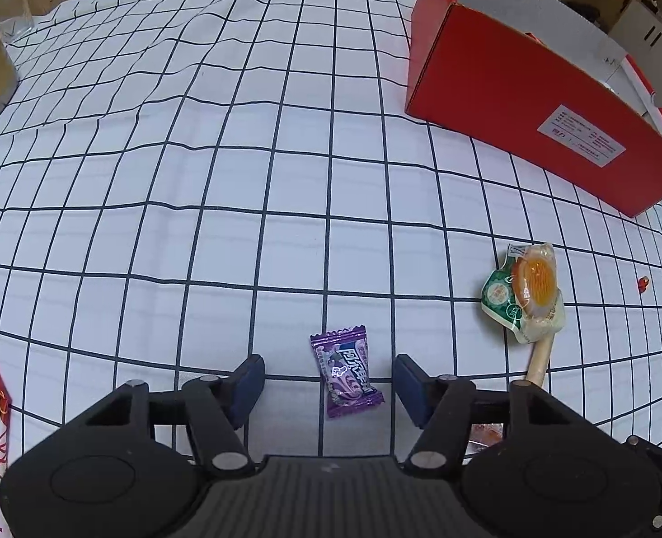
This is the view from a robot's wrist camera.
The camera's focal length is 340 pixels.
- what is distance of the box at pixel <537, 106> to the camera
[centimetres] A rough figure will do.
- around 19 centimetres
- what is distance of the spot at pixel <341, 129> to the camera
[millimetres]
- around 227 millimetres
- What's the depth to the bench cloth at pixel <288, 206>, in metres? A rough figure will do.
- around 0.20 metres
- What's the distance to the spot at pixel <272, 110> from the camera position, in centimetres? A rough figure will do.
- around 22 centimetres
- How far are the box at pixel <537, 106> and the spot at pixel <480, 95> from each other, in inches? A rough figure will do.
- around 2 inches
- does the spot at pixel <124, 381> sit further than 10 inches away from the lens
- no
